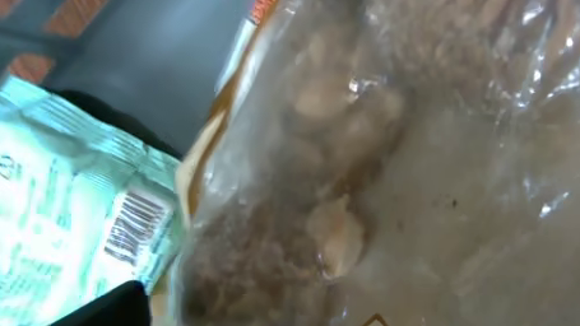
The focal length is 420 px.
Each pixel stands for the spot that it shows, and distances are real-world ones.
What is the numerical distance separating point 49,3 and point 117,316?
0.093m

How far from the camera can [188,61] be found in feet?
0.487

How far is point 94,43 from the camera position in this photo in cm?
14.8

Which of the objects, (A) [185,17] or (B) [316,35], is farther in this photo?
(A) [185,17]

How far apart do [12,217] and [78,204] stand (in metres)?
0.027

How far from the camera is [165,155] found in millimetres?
155

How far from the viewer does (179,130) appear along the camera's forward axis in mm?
155

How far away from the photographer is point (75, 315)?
0.262 feet

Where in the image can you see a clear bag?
[477,158]

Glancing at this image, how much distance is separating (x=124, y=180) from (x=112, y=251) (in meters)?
0.025

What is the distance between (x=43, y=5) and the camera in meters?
0.126

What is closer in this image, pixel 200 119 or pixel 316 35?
pixel 316 35

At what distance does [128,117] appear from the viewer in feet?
0.520

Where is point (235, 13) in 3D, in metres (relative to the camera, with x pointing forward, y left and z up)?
(0.140, 0.018, 0.050)

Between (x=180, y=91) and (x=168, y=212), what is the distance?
43 millimetres

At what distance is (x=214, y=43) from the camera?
0.144 m

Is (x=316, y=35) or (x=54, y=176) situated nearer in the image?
(x=316, y=35)

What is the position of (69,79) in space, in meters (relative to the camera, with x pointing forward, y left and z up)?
(0.155, 0.077, 0.030)
